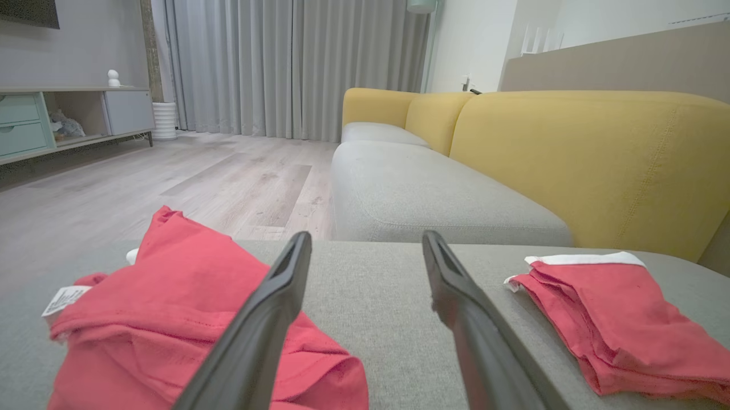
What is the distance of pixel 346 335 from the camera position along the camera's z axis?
240mm

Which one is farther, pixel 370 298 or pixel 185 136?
pixel 185 136

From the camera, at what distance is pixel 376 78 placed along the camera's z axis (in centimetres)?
331.1

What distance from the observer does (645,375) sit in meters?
0.20

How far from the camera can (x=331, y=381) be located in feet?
0.58

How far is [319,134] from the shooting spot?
138.00 inches

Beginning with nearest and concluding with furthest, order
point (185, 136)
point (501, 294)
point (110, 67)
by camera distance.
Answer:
point (501, 294)
point (110, 67)
point (185, 136)

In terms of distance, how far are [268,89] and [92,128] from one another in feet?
5.96

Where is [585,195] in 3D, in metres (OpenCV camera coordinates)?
(0.572, -0.060, 0.705)

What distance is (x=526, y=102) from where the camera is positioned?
1.01 meters

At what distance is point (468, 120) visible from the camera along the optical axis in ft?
4.68

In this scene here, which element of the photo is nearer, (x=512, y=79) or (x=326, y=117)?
(x=512, y=79)

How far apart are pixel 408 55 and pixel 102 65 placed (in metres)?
2.95

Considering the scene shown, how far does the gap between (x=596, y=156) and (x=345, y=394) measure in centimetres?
83.1

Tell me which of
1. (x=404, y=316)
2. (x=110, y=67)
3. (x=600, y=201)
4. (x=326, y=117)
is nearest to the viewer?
(x=404, y=316)

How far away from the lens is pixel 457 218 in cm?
63.4

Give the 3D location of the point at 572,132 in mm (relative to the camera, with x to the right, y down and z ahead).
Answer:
(582, -240, 764)

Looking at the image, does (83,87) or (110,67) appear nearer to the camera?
(83,87)

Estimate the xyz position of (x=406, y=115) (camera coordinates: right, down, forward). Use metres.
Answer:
(0.401, -0.979, 2.655)

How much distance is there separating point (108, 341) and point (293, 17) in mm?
3706

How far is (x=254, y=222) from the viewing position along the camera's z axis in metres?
1.27

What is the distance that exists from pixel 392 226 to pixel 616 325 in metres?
0.41

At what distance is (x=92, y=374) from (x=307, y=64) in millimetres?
3616
